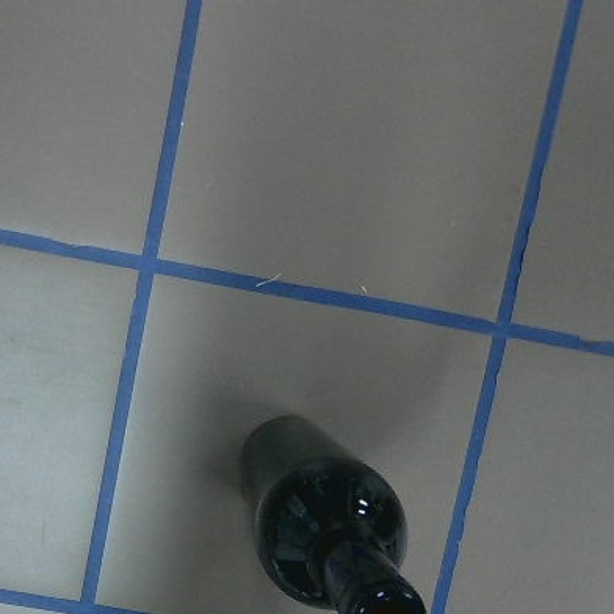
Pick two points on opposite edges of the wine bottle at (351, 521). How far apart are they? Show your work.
Actual span ≈ 6.9 cm
Edge pixels: (292, 596), (385, 480)
Span in the image = √((385 - 292)² + (596 - 480)²) = 149 px
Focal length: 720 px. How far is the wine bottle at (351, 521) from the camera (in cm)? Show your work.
Distance = focal length × actual span / span in the image = 720 × 6.9 / 149 = 33.3 cm
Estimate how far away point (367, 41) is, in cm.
46.6
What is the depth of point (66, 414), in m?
0.48
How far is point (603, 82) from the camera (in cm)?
47.3
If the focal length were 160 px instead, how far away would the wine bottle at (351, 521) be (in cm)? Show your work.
Distance = focal length × actual span / span in the image = 160 × 6.9 / 149 = 7.4 cm
